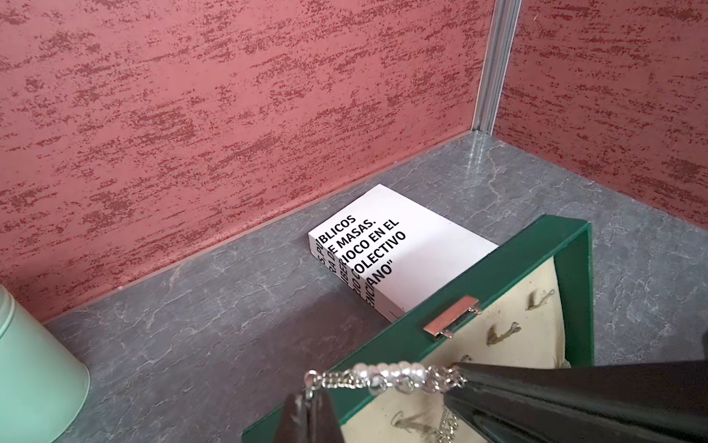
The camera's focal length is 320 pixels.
Q1. For this image, determine the depth of the point at 244,353.
A1. 0.385 metres

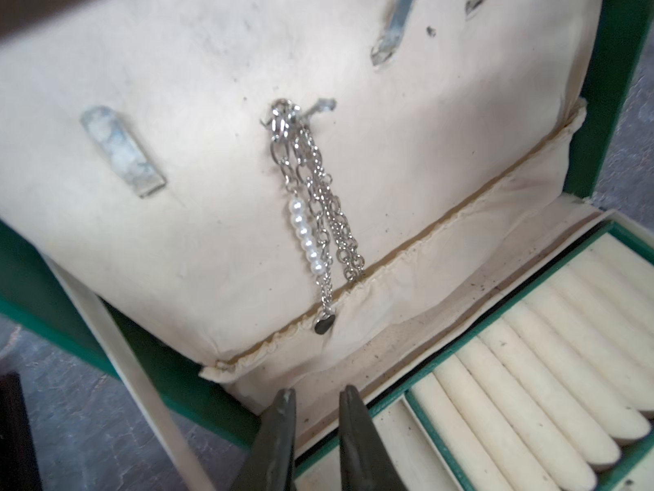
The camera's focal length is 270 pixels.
Q2. For this image, determine the depth of the point at 368,340.
A2. 0.149 metres

